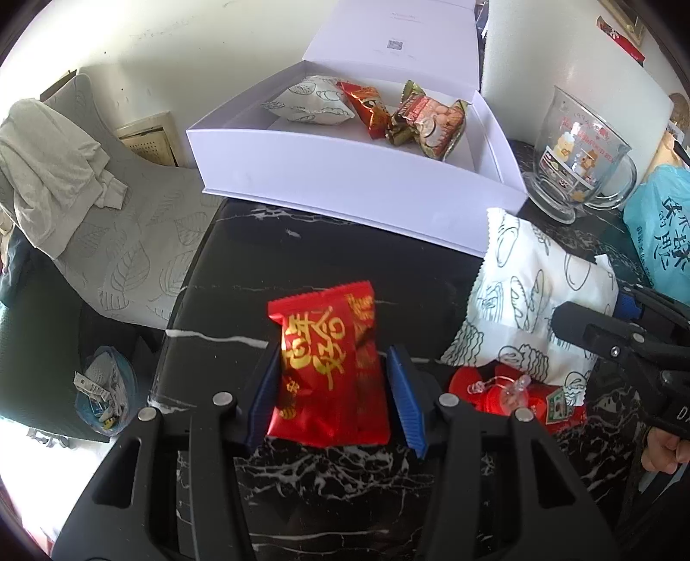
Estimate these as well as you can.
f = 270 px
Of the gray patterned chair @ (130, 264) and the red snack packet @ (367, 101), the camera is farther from the gray patterned chair.
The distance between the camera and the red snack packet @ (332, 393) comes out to 99 mm.
